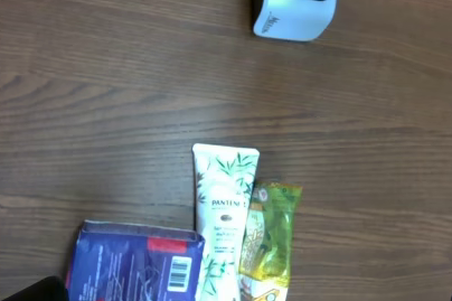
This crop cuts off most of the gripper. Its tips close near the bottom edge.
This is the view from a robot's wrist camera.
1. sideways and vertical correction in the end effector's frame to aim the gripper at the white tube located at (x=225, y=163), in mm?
left: 32 millimetres, down: 104 millimetres
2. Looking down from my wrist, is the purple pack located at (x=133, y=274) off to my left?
yep
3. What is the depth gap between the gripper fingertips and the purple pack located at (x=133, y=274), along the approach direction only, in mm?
187 millimetres
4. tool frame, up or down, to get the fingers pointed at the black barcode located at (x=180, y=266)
down
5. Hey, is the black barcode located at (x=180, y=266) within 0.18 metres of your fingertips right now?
nope
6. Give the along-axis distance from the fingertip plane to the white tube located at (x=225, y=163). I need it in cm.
30.2 centimetres
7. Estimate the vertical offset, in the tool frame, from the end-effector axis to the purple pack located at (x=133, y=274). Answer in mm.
down: 163 millimetres
